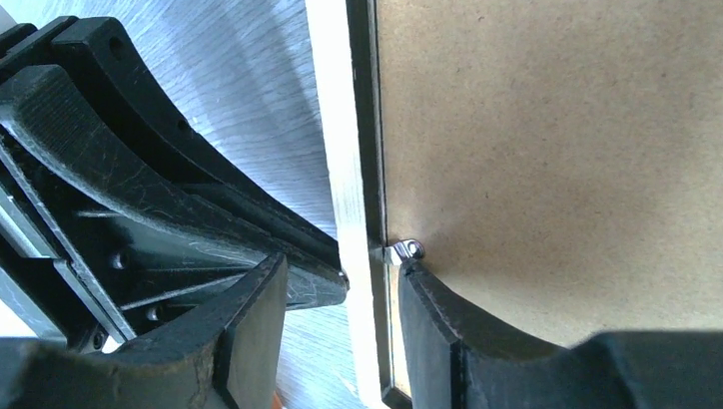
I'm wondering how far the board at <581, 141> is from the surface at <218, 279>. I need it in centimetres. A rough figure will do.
Straight line: 12 cm.
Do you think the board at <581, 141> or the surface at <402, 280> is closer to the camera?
Going with the board at <581, 141>.
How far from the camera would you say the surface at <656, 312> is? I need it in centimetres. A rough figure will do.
Maybe 10 cm.
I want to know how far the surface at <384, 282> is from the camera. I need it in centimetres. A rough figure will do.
Looks like 16 cm.
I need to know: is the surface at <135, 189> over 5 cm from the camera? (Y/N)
Y
